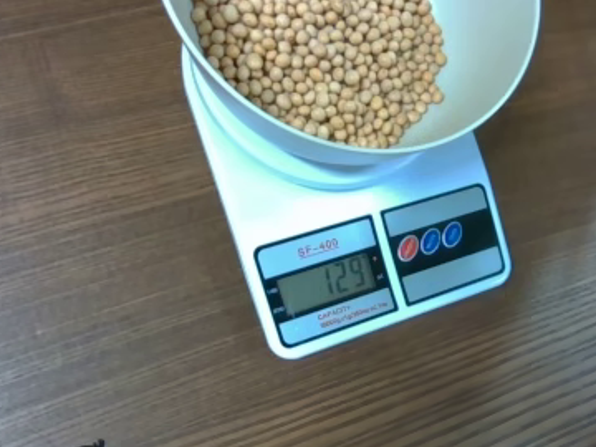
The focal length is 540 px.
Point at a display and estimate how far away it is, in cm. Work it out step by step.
Position in the image: (333, 282)
Edge pixels: (282, 299), (372, 270)
Size in the image = √((372 − 282)² + (299 − 270)²) = 95 px
Physical size ≈ 5.2 cm
Depth = focal length × physical size ÷ size in the image = 540 × 5.2 ÷ 95 = 29.6 cm
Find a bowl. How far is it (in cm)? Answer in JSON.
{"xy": [484, 17], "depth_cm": 27.4}
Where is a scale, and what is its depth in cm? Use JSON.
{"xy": [370, 240], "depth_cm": 29.7}
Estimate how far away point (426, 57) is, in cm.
28.4
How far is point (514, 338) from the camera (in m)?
0.338
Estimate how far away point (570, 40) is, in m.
0.375
